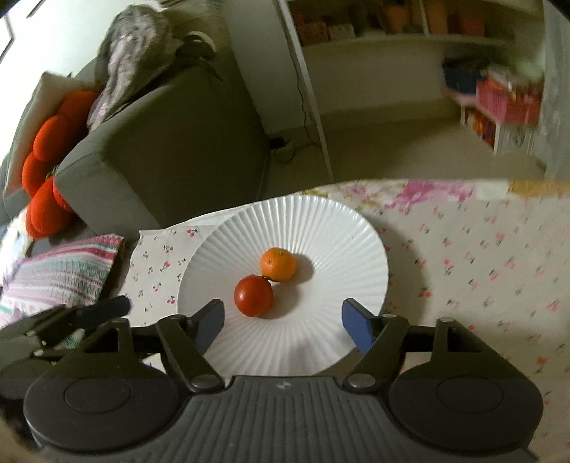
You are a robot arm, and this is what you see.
Input: Tell me the distance from the camera to the red tomato at (254, 296). (in inches) Just the number.
Output: 9.5
Input: Measure the small orange at (278, 264) to the point at (176, 184), straight line. (in inches) Just the number.
Output: 11.4
Input: nearer the camera? the point at (176, 184) or the small orange at (278, 264)
Output: small orange at (278, 264)
Input: Looking at this photo, what's the depth of the point at (58, 208), in inches? Just the number.
Output: 16.5
Input: I need to know: is the point at (333, 24) nearer the camera than the cherry-print tablecloth at (481, 270) is?
Output: Nope
Input: depth of the point at (383, 363)
(in inches) Just the number.
Output: 2.5
Input: Can you measure the ribbed white plate at (342, 242) to the red tomato at (254, 296), in inches? Just the number.
Output: 4.0
Input: For this image, determine the depth of the ribbed white plate at (342, 242). (in inches) Just the number.
Output: 10.4
